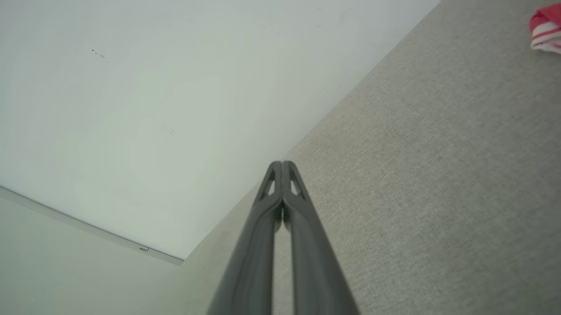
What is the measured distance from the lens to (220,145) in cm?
68.7

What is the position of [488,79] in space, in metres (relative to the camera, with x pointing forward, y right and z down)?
(0.188, 0.189, -0.069)

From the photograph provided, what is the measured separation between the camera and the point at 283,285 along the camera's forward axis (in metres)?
0.245

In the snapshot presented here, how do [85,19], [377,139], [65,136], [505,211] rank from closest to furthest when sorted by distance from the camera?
[505,211]
[377,139]
[85,19]
[65,136]

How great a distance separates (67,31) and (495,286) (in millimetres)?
778

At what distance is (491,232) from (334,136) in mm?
241

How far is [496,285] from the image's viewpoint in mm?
117

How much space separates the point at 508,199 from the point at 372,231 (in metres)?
0.098

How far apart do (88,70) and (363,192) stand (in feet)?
2.209

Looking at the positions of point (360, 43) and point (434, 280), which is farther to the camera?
point (360, 43)

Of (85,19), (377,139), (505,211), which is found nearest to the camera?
(505,211)

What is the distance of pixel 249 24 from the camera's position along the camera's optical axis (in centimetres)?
51.3

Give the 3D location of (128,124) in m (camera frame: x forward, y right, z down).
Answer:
(0.597, -0.426, -0.087)

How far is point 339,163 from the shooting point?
0.294 metres

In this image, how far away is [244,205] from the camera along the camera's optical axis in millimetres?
505

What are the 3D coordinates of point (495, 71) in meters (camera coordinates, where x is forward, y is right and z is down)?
(0.186, 0.195, -0.076)

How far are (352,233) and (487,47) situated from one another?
0.766ft

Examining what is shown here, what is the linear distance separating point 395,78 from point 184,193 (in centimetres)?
74.6

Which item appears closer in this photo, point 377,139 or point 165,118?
point 377,139

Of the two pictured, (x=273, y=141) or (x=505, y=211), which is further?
(x=273, y=141)

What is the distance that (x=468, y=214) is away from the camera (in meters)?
0.146

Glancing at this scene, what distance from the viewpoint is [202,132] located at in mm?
659

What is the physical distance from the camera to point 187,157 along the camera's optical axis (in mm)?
705
